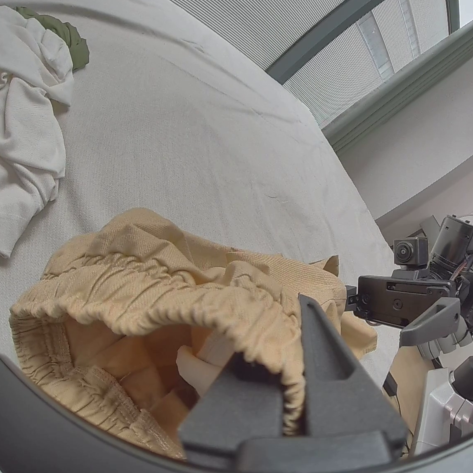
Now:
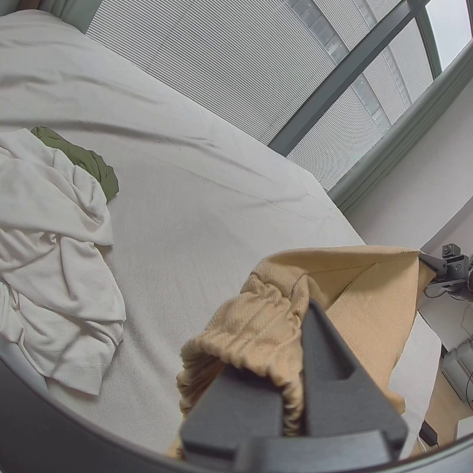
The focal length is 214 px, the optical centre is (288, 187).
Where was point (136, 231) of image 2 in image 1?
[100, 99]
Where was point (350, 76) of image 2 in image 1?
[358, 11]
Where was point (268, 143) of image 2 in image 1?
[265, 69]
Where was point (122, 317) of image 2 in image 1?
[59, 170]
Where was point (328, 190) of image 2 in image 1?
[321, 127]
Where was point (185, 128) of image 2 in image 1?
[174, 31]
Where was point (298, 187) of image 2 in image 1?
[290, 113]
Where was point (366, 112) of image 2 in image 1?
[369, 55]
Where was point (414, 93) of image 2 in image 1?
[424, 44]
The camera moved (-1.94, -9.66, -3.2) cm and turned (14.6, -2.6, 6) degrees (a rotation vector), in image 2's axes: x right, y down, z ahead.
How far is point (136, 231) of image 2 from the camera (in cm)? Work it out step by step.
In image 1: (100, 99)
Lens distortion: too large to triangulate
Estimated depth ≈ 27.3 cm
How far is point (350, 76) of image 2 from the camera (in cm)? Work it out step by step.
In image 1: (358, 11)
Lens distortion: too large to triangulate
Estimated depth ≈ 132.0 cm
